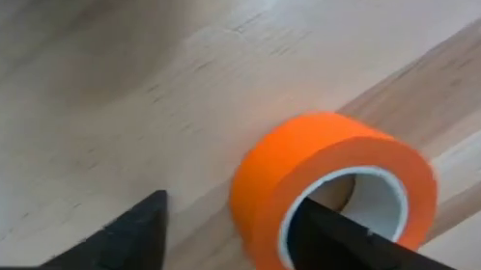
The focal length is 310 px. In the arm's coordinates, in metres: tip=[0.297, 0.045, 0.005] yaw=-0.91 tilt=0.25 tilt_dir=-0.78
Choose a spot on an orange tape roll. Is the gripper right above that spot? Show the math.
Orange tape roll: at (322, 148)
Where the gripper would land: (225, 210)
Offset right in the picture ≈ 0.020 m
Offset up in the picture ≈ 0.027 m
Picture right, in the arm's axes = (cos(yaw), sin(yaw)) = (cos(-0.91), sin(-0.91)) = (0.614, -0.790)
Picture up, in the arm's axes = (-sin(yaw), cos(yaw)) = (0.790, 0.614)
Move = offset right × picture right + offset up × picture up = 0.020 × (0.614, -0.790) + 0.027 × (0.790, 0.614) = (0.034, 0.001) m
New position = tip + move = (0.297, 0.045) + (0.034, 0.001) = (0.331, 0.046) m
Distance to move = √(0.034² + 0.001²) = 0.034 m
Lined up (within 0.02 m)? 0.034 ≥ 0.02, so no
